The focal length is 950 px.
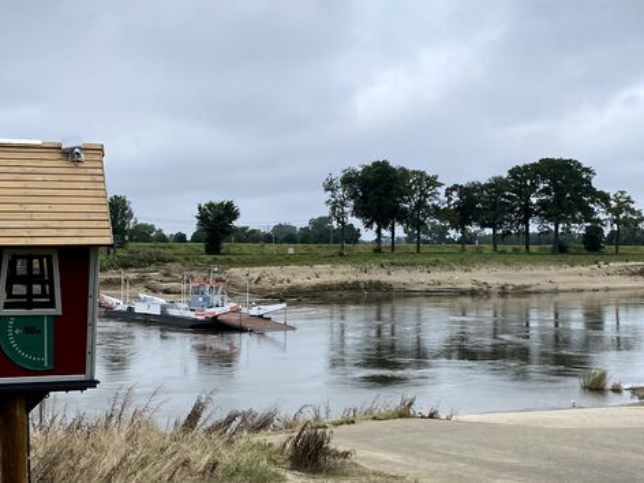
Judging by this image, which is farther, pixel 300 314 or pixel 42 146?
pixel 300 314

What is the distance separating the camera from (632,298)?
66.4 m

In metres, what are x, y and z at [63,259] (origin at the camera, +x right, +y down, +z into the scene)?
(-2.13, 0.15, 7.73)

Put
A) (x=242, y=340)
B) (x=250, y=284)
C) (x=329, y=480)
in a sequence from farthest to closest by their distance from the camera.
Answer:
(x=250, y=284) → (x=242, y=340) → (x=329, y=480)

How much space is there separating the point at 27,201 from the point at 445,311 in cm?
4653

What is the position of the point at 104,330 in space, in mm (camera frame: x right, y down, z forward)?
(-10058, 4133, 43415)

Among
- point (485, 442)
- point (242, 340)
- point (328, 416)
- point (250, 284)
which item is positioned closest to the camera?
point (485, 442)

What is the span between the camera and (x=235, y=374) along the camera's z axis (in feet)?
94.7

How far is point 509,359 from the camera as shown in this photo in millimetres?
31950

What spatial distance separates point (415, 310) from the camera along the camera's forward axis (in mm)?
53788

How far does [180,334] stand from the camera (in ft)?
139

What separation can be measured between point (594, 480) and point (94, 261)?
6506mm

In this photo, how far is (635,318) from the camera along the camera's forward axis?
48.5 meters

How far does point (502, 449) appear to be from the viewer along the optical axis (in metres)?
13.3

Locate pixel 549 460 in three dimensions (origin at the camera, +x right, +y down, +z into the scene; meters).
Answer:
(2.96, 2.86, 12.46)

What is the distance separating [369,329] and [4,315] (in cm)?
3567

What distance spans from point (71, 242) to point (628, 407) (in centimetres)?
1639

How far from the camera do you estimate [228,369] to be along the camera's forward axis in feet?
99.1

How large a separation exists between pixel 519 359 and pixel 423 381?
649cm

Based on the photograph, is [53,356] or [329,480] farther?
[329,480]

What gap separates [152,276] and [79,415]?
184 ft

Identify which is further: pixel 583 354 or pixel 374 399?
pixel 583 354

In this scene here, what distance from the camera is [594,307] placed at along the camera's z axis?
56.8m
